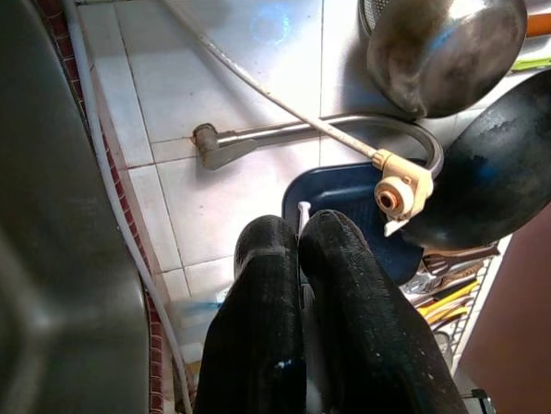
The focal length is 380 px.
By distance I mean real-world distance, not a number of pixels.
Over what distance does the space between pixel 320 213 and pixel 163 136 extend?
0.418 meters

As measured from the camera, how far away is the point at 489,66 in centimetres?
41.8

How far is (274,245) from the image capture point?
8.1cm

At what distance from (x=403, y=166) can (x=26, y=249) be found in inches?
16.78

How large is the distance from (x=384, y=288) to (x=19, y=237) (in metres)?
0.453

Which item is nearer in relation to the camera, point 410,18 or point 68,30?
point 68,30

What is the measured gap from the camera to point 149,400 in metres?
0.392

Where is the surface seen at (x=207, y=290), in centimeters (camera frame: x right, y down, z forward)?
(-11.9, 14.6, 64.2)

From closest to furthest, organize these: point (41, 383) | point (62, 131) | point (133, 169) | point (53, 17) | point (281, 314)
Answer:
point (281, 314) < point (53, 17) < point (62, 131) < point (41, 383) < point (133, 169)

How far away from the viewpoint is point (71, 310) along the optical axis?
45.3 centimetres

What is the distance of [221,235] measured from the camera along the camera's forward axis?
0.599 metres

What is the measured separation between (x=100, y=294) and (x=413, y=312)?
474 mm

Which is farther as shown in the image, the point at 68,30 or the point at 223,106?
the point at 223,106

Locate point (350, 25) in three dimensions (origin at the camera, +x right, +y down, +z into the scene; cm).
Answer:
(9.4, -22.7, 46.1)

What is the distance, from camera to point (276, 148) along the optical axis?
20.88 inches

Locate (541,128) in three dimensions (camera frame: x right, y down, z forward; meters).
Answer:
(0.337, -0.099, 0.465)

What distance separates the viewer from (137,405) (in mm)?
387

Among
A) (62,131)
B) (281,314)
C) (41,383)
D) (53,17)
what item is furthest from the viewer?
(41,383)

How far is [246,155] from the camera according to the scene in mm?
522

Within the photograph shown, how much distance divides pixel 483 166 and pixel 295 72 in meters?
0.280

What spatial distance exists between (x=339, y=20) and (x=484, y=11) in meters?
0.159

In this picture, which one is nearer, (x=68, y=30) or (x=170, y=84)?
(x=68, y=30)

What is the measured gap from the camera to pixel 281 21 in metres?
0.435
